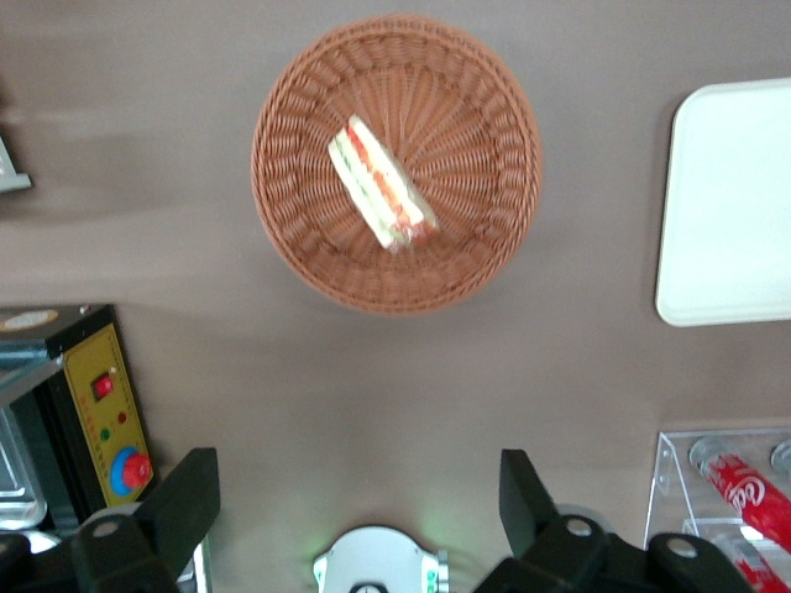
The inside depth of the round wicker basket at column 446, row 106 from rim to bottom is 45 millimetres.
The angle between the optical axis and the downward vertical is 19°.
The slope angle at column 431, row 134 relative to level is 1°.
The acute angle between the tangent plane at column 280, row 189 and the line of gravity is 29°.
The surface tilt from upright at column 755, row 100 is 89°.
